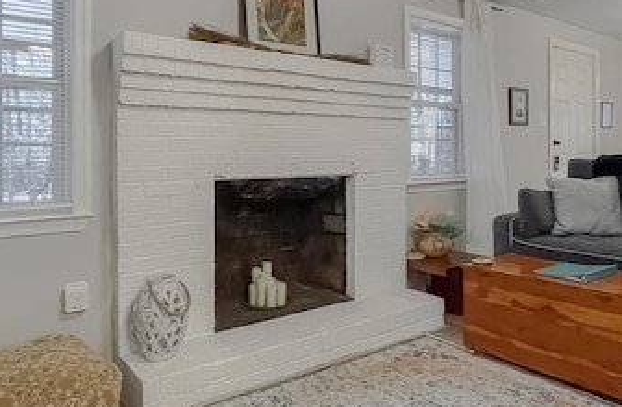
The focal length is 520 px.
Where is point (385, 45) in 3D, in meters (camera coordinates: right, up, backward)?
(0.53, 1.10, -3.55)

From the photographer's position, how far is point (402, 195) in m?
3.45

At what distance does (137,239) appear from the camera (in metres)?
2.62

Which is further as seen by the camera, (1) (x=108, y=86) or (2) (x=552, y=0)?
(2) (x=552, y=0)

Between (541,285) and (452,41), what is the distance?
242 cm

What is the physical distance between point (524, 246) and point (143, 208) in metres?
2.24

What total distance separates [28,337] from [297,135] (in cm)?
154

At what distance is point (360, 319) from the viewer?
2891mm

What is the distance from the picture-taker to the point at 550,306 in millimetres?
2319

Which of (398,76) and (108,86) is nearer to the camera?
(108,86)

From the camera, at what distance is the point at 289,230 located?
343 cm

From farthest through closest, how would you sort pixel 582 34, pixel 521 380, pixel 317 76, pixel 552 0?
1. pixel 582 34
2. pixel 552 0
3. pixel 317 76
4. pixel 521 380

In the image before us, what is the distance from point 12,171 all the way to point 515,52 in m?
3.83

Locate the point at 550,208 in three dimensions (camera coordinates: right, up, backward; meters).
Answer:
(1.63, -0.03, -3.34)

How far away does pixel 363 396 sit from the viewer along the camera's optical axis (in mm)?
2362

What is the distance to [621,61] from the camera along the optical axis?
5.53 m

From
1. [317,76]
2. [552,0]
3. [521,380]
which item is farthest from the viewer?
[552,0]

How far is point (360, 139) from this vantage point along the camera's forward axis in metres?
3.24

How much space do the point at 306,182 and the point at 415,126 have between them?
1.14 metres

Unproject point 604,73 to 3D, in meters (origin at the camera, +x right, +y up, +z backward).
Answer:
(3.27, 1.45, -5.32)

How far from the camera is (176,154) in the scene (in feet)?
8.80

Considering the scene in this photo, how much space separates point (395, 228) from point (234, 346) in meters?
1.30
